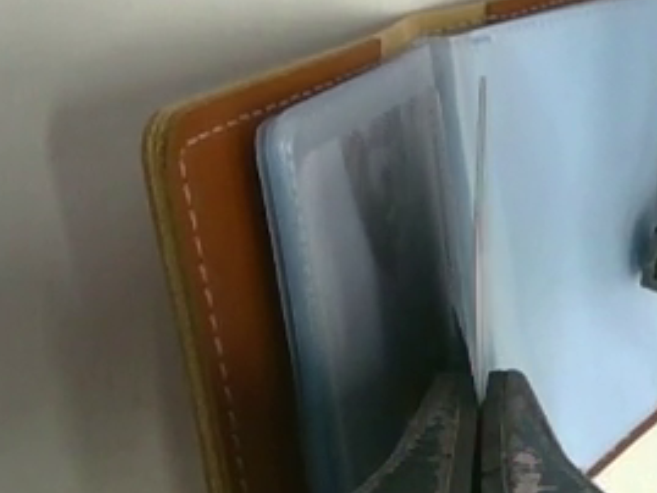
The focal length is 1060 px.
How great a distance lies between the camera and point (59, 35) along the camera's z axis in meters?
0.142

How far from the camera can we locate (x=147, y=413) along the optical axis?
6.06 inches

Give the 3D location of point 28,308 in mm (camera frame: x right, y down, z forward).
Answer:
(-37, 8, 141)

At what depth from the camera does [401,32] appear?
179mm

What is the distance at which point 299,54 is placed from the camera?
0.556ft

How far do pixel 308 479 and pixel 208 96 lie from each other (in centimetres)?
5.7

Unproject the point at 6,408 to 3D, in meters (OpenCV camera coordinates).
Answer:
(-0.040, 0.021, 0.140)

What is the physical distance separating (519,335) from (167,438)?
7.1 centimetres

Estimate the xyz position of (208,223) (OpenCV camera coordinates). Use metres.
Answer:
(-0.015, -0.003, 0.141)

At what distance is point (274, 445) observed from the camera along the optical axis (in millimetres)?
150

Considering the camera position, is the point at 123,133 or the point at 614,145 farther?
the point at 614,145

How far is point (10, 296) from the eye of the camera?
14.0cm

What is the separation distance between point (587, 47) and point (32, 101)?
109 mm

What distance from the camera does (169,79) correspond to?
153mm

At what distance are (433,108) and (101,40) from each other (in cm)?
5.4

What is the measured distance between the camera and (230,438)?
0.146 meters

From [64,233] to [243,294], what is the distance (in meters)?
0.024

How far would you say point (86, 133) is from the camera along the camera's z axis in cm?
14.5
